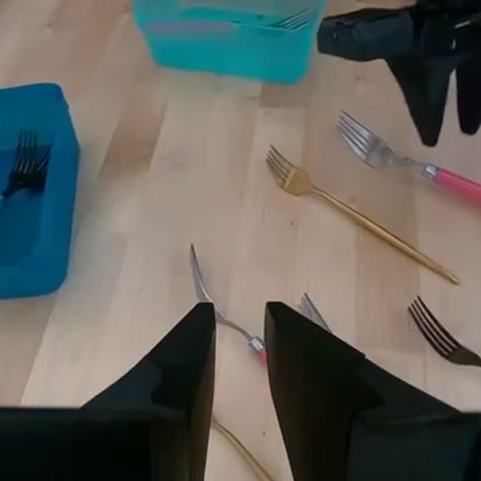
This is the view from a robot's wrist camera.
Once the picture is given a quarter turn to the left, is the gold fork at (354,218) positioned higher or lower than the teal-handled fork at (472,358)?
Lower.
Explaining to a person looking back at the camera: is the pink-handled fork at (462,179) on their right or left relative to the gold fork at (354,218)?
Left.
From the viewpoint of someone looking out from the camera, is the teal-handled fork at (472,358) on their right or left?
Right.
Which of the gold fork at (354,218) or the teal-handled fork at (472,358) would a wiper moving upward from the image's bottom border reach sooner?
The teal-handled fork.
